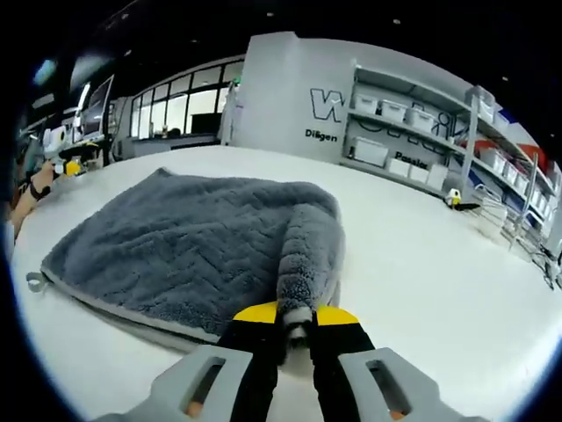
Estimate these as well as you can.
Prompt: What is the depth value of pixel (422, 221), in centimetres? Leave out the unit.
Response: 36.4

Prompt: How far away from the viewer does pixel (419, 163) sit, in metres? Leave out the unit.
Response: 2.027

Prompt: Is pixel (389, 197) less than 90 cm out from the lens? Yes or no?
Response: Yes

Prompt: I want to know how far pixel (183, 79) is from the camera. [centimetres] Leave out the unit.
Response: 302.8

